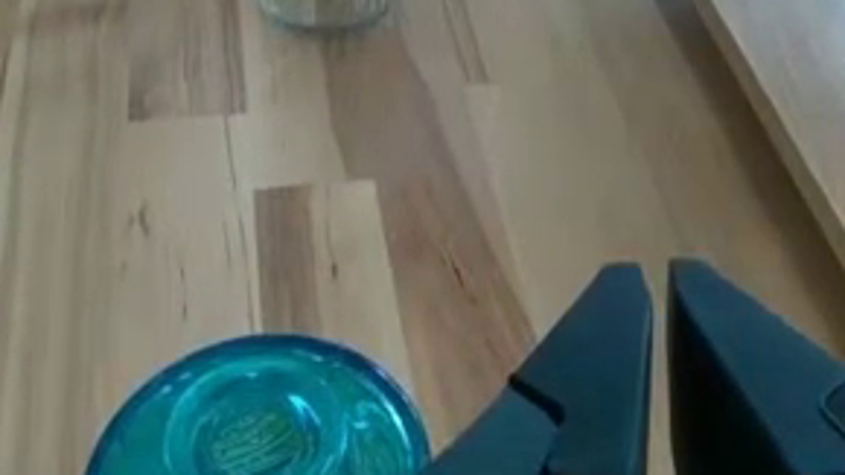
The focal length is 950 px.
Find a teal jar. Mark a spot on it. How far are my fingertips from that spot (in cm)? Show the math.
Where the fingertips would meet: pixel (655, 302), depth ~ 10.9 cm
Teal jar: pixel (260, 438), depth ~ 18.9 cm
Forward = object depth - fingertip depth = 18.9 - 10.9 = 8.0 cm
Right of the fingertips ~ -7.1 cm
Down from the fingertips ~ 4.1 cm
Straight-line distance = sqrt(forward**2 + right**2 + down**2) = sqrt(8.0**2 + (-7.1)**2 + 4.1**2) = 11.5 cm
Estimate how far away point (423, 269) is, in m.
0.34
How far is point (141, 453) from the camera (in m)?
0.19
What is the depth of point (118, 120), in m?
0.36
